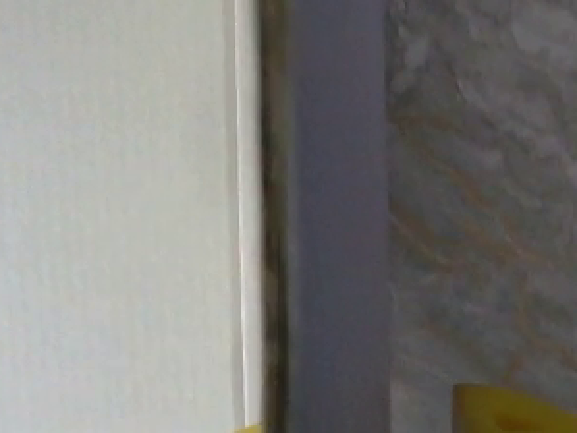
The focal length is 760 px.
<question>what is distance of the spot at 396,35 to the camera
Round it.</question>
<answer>20 cm</answer>
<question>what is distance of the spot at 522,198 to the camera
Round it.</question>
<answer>21 cm</answer>
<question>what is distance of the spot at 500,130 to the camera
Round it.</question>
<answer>20 cm</answer>
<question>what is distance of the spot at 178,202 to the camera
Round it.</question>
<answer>22 cm</answer>
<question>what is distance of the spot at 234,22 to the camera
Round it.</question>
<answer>20 cm</answer>
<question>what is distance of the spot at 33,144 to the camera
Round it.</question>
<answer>22 cm</answer>
